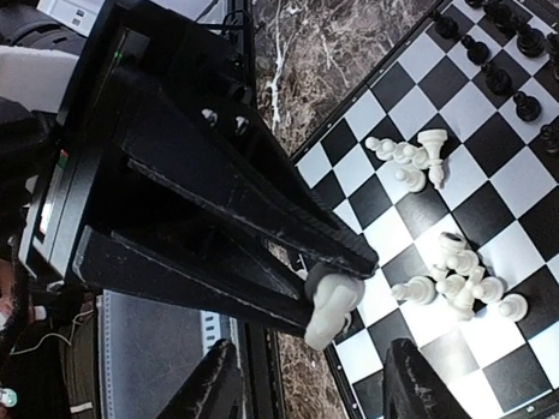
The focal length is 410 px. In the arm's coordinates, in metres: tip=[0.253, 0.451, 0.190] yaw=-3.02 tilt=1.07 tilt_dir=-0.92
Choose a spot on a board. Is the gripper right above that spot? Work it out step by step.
Board: pixel (542, 233)
Spot straight below the gripper: (510, 322)
Offset right in the image: about 0.026 m
Offset up in the image: about 0.047 m
Image right, in the arm's axes = (cos(yaw), sin(yaw)) = (cos(-3.02), sin(-3.02)) = (-0.993, -0.121)
Image up, in the arm's axes = (-sin(yaw), cos(yaw)) = (0.121, -0.993)
Move = offset right * image right + offset up * image up = 0.026 * (-0.993, -0.121) + 0.047 * (0.121, -0.993) = (-0.020, -0.050) m
Goal = tip + move = (0.253, 0.451) + (-0.020, -0.050) = (0.233, 0.401) m
Distance to move = sqrt((-0.020)^2 + (-0.050)^2) = 0.054 m
Lined up (within 0.02 m)? 0.054 >= 0.02, so no
